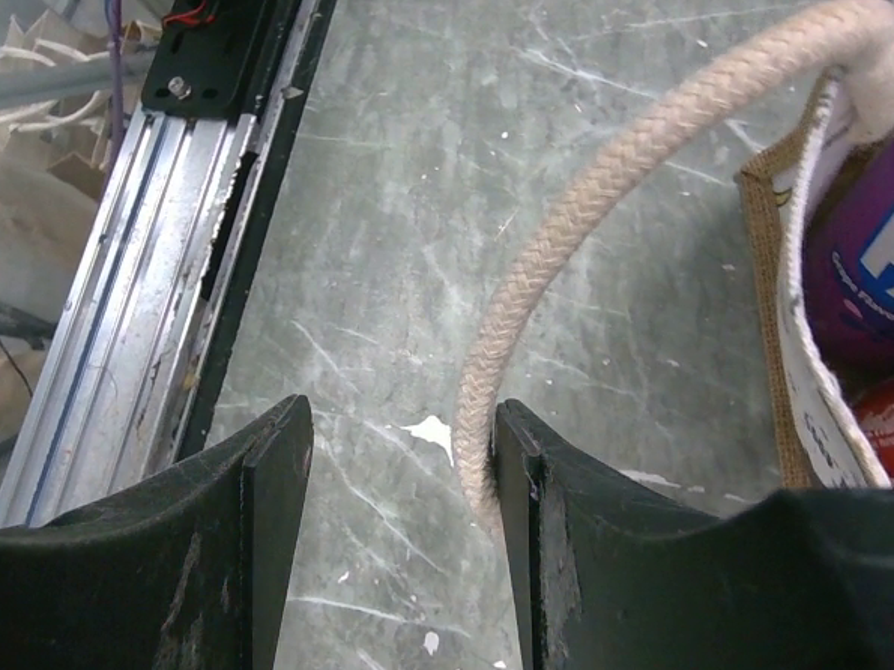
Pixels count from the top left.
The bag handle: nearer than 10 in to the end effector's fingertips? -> yes
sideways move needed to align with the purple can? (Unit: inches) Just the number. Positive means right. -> +5.0
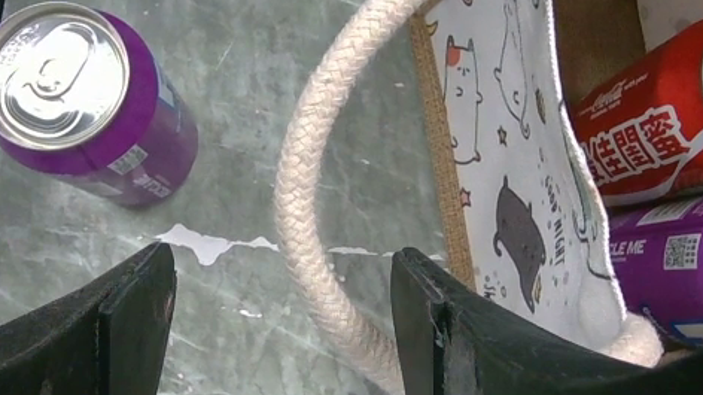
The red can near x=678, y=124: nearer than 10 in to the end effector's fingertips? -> yes
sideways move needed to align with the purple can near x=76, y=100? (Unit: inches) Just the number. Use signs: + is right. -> -3.0
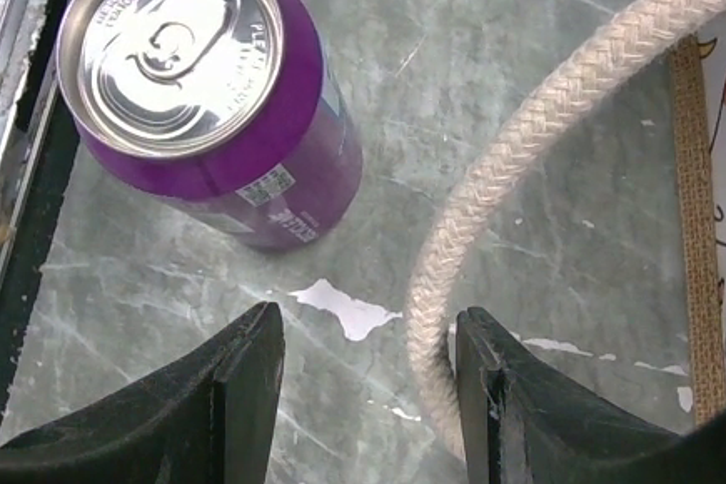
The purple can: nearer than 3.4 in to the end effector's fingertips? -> yes
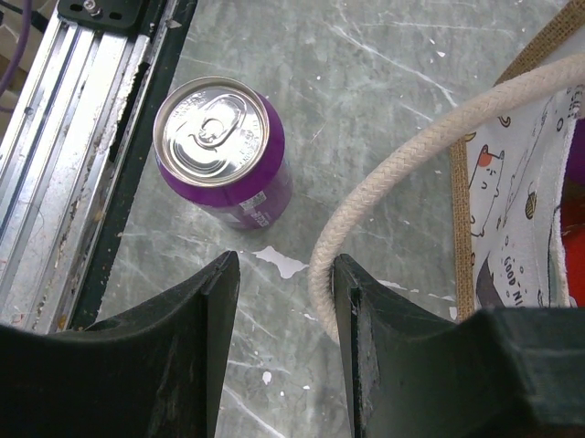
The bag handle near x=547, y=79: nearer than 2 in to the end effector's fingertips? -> no
